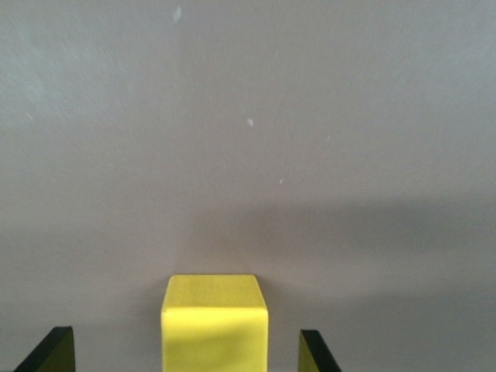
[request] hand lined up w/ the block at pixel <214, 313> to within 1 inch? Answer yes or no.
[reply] yes
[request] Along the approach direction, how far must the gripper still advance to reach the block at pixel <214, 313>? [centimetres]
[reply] 1.6 centimetres or so.
